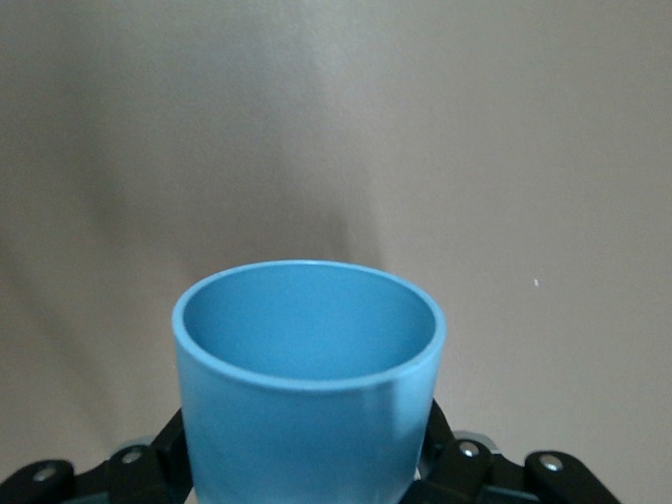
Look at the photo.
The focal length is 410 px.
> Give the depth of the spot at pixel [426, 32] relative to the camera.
21.8 cm from the camera.
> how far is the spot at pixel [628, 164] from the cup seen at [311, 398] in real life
Looks like 24.1 cm.
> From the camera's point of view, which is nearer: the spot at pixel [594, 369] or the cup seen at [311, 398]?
The cup seen at [311, 398] is nearer.
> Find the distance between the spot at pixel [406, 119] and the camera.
The spot at pixel [406, 119] sits about 22.1 cm away.
